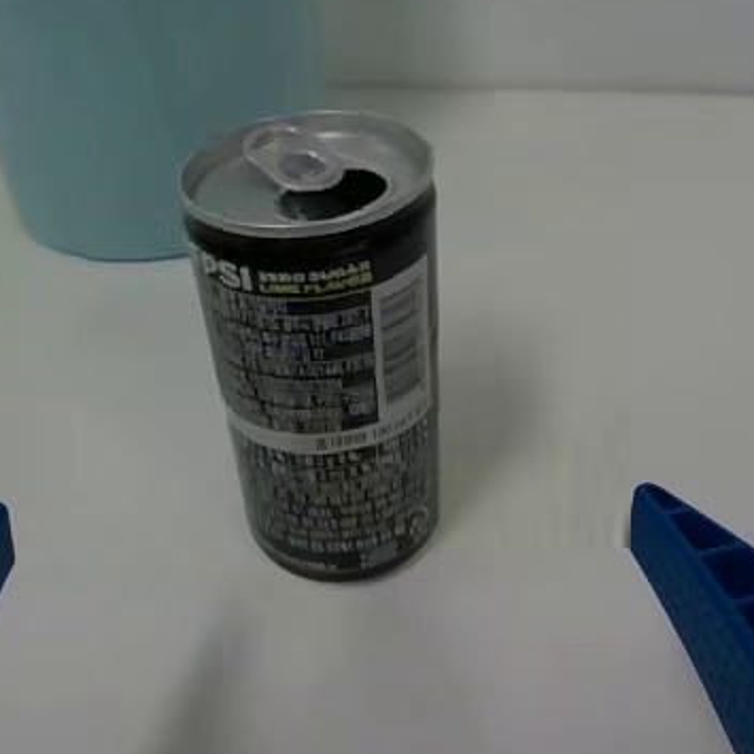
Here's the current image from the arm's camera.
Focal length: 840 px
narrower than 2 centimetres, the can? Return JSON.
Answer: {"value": false}
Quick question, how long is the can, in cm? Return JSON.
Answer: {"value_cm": 11.1}
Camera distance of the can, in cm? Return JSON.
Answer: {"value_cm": 16.1}
